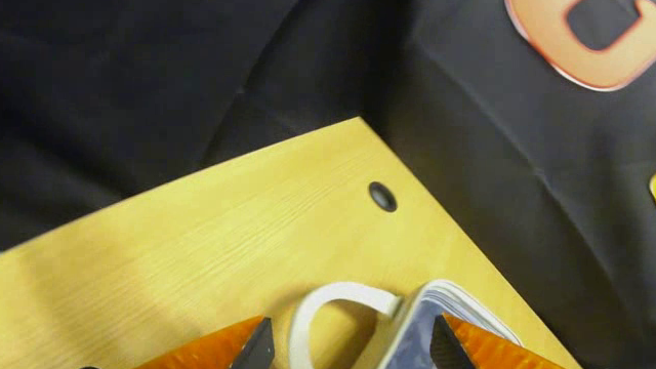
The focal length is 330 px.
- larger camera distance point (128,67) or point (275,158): Point (128,67).
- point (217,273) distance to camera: 0.221 m.
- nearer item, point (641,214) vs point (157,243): Point (157,243).
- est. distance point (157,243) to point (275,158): 0.188 m.
